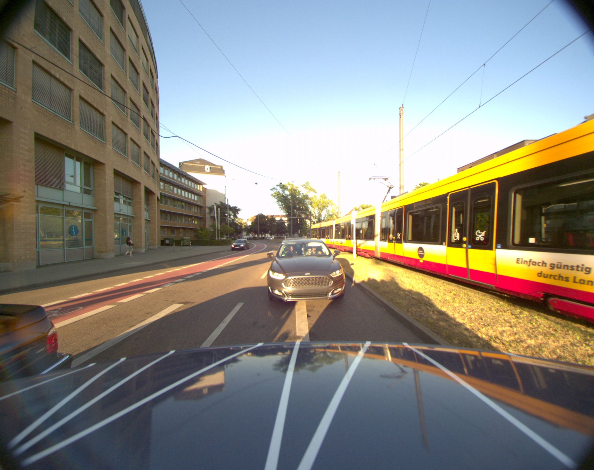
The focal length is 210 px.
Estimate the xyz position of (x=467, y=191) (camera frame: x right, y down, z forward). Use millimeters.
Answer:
(4372, -1180, 5395)

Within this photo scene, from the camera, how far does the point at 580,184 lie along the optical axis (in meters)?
3.20

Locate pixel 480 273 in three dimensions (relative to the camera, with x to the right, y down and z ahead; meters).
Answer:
(4.31, 0.86, 4.93)

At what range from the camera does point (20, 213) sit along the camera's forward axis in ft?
31.7

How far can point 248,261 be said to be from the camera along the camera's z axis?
14.4 metres

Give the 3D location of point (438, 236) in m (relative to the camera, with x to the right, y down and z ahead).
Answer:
(4.35, -0.01, 6.47)

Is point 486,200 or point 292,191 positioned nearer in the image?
point 486,200

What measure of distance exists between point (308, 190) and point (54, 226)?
68.2 metres

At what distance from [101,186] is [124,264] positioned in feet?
20.3

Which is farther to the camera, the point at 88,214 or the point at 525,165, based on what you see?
the point at 88,214

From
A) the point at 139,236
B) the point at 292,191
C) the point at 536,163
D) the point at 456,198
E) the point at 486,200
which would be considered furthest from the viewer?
the point at 292,191

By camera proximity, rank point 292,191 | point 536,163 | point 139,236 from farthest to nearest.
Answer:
point 292,191 > point 139,236 > point 536,163

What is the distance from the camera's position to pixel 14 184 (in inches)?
374

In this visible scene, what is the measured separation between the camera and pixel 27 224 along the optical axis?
9.99m

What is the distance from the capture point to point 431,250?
6751 mm

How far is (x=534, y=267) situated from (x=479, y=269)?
123 centimetres

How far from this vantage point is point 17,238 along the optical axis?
956 centimetres

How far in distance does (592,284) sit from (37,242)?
1966 centimetres

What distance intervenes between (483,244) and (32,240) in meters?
18.0

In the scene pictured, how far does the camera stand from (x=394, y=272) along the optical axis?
29.3 ft

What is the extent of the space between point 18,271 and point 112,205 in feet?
23.7

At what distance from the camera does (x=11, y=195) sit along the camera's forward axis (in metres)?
9.43

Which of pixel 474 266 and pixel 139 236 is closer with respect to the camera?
pixel 474 266
